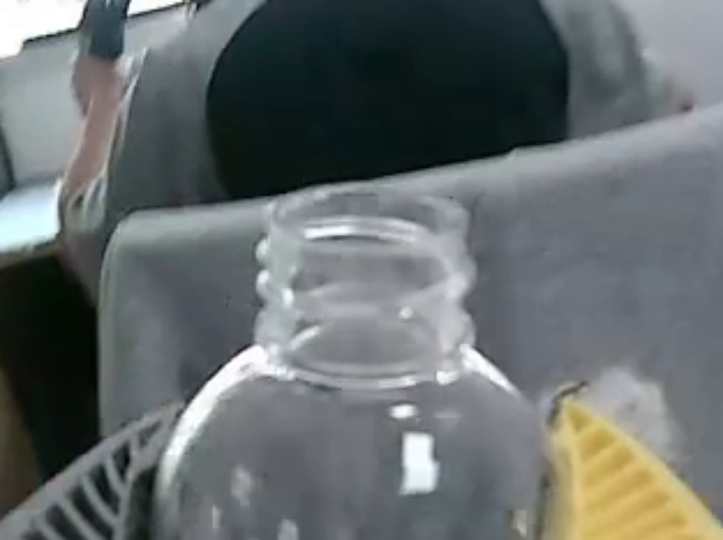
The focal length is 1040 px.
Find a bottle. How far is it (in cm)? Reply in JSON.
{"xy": [354, 474], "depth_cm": 9.5}
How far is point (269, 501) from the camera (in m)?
0.096
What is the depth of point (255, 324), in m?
0.525
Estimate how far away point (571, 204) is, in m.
0.493
